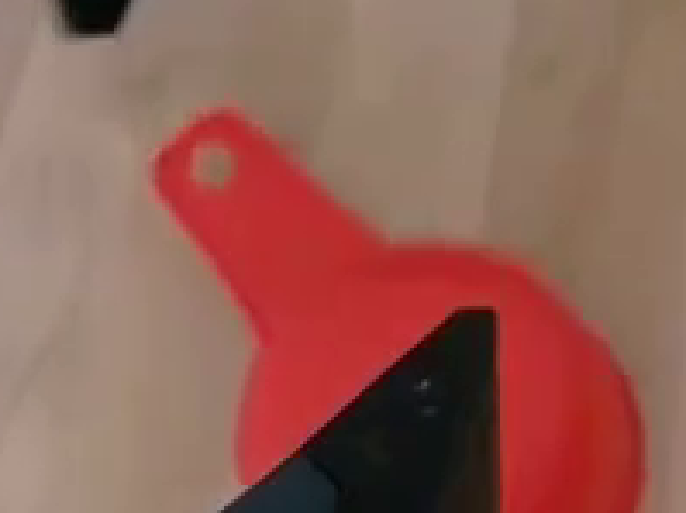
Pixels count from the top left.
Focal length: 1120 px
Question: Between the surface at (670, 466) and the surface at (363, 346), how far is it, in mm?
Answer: 68 mm

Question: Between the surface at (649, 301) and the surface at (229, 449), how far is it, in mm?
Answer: 98 mm

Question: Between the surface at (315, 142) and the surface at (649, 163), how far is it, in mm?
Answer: 84 mm

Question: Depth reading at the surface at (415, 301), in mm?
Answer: 204 mm

